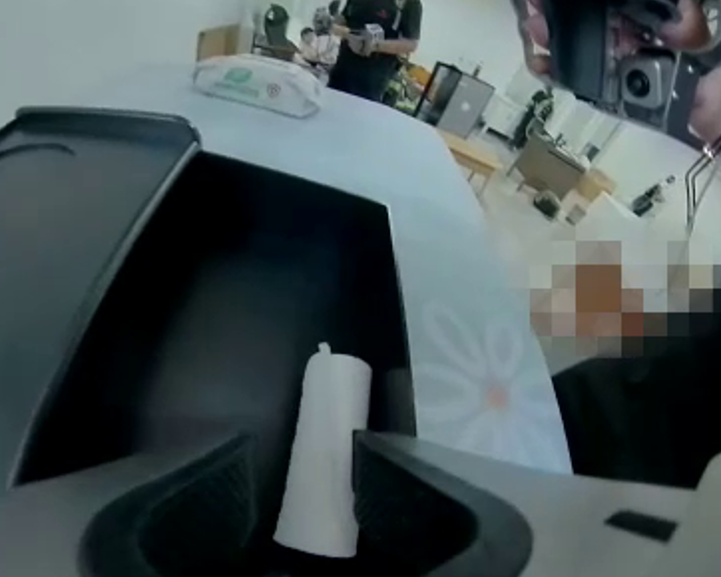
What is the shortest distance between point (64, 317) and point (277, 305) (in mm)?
122

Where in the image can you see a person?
(377, 24)

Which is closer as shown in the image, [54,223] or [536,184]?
[54,223]

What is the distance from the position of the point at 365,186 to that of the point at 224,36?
1.482m

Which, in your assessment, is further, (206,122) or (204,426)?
(206,122)

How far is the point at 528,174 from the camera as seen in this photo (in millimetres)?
3110

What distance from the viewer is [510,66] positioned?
131.39 inches

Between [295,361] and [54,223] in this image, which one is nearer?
[54,223]

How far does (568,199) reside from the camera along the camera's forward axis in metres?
3.117

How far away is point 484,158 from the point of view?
2467 mm

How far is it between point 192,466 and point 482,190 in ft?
9.951

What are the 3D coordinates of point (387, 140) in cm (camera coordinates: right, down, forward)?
(4.7, -22.8, 44.2)

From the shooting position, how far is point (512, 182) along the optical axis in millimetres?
3230

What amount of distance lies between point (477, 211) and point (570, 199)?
364.0 cm

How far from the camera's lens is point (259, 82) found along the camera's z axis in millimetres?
345

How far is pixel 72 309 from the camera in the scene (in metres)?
0.074

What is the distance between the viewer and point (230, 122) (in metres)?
0.319

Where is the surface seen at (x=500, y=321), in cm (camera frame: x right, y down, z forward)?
(12.4, 2.8, 26.2)
